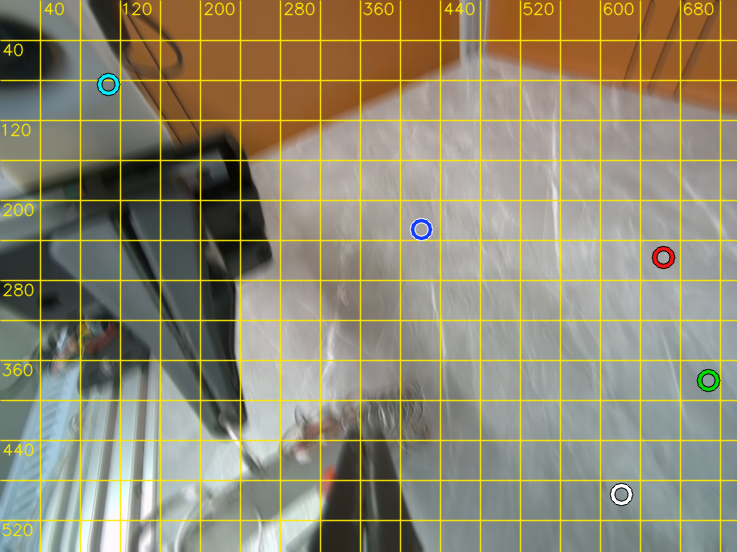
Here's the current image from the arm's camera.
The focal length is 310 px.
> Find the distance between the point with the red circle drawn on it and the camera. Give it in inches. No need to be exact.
11in
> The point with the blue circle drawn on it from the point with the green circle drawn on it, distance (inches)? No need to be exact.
10in
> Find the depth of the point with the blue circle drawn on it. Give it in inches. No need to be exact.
14in
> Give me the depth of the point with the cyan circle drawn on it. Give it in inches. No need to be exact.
3in
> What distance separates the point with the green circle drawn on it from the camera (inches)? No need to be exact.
8in
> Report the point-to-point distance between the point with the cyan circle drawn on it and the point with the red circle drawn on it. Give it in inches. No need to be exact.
15in
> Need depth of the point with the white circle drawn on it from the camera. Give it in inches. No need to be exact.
7in
